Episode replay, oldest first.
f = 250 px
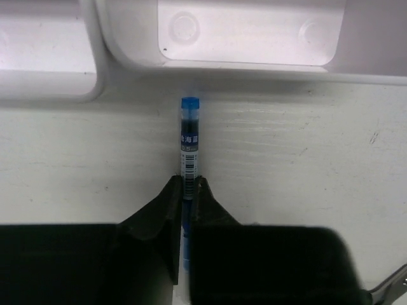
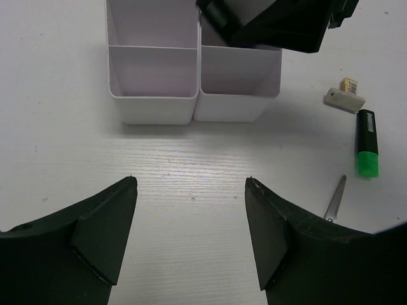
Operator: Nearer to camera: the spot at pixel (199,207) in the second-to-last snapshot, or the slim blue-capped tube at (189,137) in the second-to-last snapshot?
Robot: The spot at pixel (199,207) in the second-to-last snapshot.
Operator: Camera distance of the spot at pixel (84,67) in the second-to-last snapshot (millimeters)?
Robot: 126 millimeters.
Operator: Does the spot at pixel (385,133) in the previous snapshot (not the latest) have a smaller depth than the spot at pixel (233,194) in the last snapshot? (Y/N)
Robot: Y.
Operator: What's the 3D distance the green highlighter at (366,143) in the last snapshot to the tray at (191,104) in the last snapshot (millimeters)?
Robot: 260 millimeters.
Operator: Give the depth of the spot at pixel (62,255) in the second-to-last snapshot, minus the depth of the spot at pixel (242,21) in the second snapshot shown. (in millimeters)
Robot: -210 millimeters.
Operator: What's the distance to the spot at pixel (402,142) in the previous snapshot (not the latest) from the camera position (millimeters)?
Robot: 143 millimeters.
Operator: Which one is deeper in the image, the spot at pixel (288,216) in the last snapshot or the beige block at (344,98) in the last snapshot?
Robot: The beige block at (344,98) in the last snapshot.
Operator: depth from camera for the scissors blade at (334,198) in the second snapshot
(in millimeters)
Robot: 332 millimeters.
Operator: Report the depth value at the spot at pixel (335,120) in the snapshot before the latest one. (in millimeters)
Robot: 138 millimeters.
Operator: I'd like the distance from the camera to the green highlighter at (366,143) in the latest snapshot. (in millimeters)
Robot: 352 millimeters.
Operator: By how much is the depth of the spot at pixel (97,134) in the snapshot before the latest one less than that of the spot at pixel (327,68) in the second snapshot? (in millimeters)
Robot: 261 millimeters.
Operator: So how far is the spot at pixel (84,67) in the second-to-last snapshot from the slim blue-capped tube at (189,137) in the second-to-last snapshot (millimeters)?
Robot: 64 millimeters.
